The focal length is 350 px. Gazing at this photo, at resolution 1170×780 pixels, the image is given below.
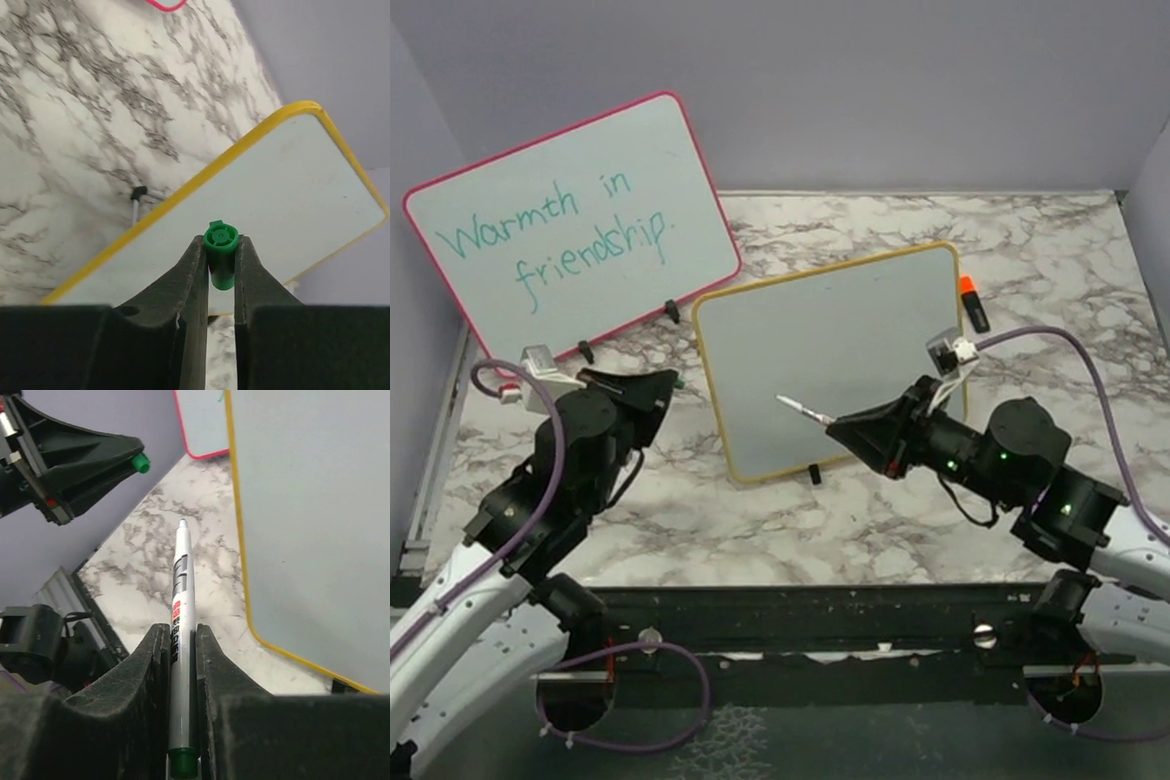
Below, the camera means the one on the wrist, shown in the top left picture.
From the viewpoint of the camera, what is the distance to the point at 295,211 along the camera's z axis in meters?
0.308

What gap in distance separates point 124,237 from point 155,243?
0.084ft

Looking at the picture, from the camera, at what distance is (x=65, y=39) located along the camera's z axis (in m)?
0.353

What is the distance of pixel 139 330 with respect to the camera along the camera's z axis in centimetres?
4.6

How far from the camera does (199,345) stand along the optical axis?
10.0 centimetres

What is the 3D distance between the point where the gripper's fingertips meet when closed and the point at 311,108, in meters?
0.101

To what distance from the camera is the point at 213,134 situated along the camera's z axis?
56.3 centimetres

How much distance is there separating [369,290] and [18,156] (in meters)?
0.806

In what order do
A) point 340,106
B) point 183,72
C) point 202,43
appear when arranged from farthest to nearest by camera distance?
point 340,106
point 202,43
point 183,72

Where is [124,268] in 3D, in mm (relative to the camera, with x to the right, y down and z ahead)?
(-52, 56, 276)

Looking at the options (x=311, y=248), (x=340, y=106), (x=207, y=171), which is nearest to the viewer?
(x=207, y=171)

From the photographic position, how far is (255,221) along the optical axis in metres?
0.293

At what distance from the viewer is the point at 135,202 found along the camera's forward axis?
0.418 metres

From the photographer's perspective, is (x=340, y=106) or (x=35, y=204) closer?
(x=35, y=204)

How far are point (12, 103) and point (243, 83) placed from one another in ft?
1.430

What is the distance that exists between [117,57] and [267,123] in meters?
0.266

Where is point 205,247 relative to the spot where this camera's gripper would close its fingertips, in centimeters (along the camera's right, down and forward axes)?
(-0.8, -0.2, -2.1)

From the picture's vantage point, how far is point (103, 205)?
0.386 m

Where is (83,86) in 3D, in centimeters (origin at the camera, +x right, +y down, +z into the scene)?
(-10.9, -10.9, 36.9)

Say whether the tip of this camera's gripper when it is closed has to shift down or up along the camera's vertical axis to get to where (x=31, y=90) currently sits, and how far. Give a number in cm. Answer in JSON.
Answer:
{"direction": "up", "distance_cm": 11.1}

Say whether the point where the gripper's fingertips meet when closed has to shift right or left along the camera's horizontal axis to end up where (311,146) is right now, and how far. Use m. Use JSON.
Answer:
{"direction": "right", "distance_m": 0.066}

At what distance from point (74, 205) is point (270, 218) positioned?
19.0 centimetres

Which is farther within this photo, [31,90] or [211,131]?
[211,131]

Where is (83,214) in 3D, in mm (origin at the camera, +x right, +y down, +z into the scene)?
(-109, 20, 366)

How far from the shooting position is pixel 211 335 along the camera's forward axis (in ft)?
1.794

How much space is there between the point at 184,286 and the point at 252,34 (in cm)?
69.0

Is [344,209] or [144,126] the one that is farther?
[144,126]
